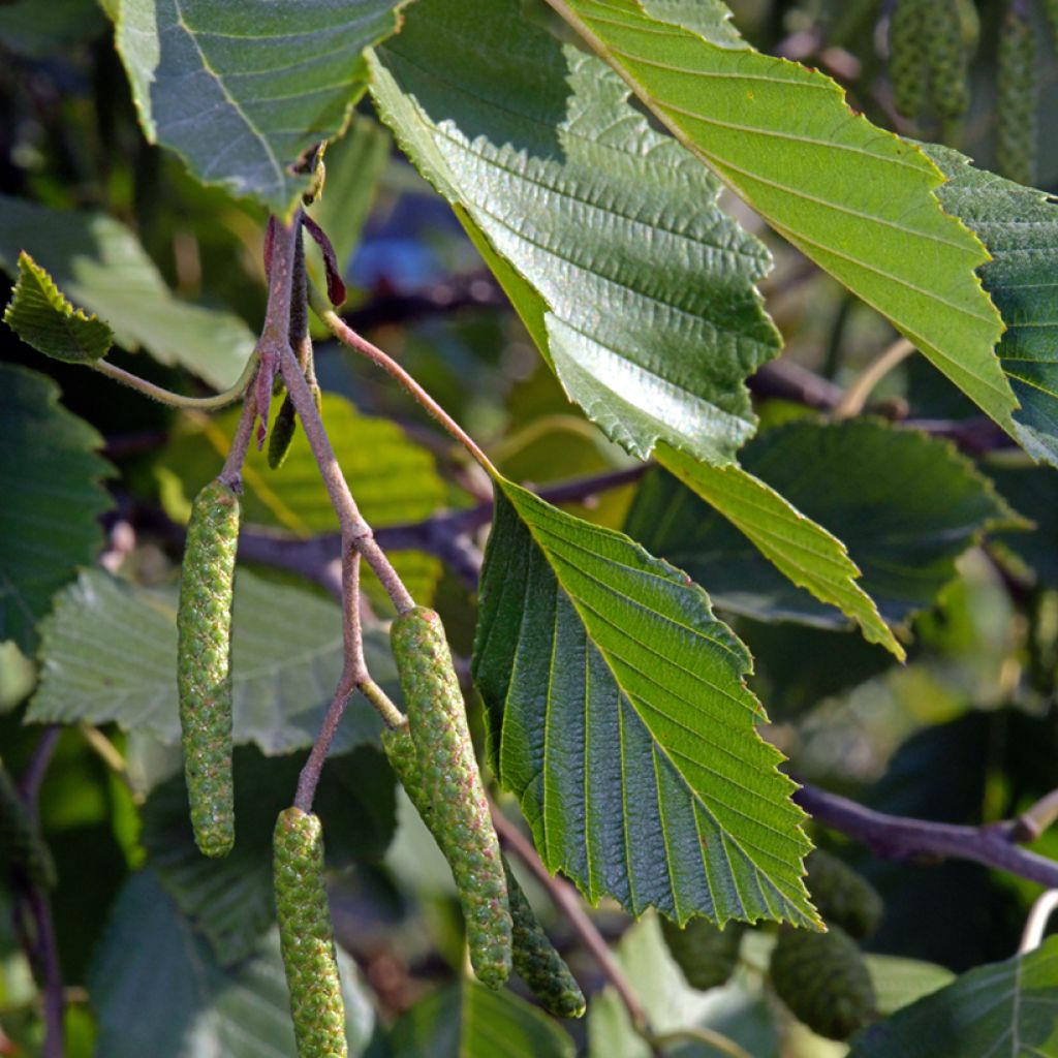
The image puts the leaf with toothed margin at [631, 725] at a depth of 17.4 cm.
